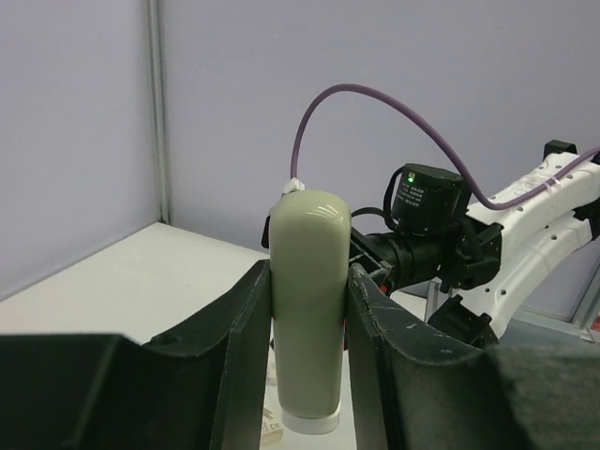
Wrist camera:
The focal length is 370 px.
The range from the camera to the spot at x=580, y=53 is 59.1 centimeters.
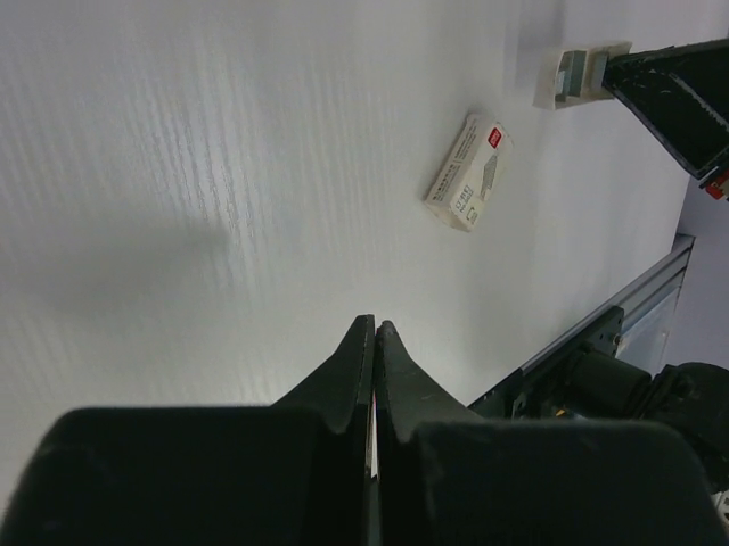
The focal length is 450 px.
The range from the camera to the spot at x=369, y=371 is 9.8 centimeters.
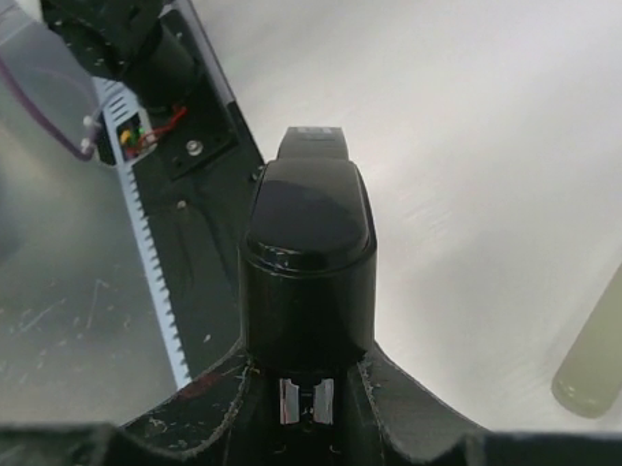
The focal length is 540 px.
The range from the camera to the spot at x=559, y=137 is 35.5 centimeters.
